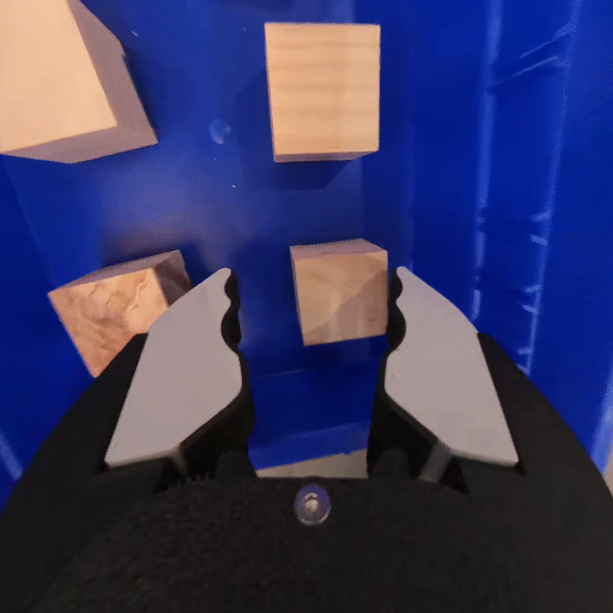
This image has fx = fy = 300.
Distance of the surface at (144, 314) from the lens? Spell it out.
one hundred twenty-three millimetres

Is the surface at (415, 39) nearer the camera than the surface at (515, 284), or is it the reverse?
the surface at (515, 284)

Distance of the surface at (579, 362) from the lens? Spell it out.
eighty-nine millimetres

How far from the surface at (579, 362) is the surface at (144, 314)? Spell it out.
one hundred fifty millimetres

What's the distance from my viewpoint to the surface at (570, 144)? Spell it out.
seventy-eight millimetres

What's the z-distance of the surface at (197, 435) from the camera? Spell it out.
sixty-five millimetres

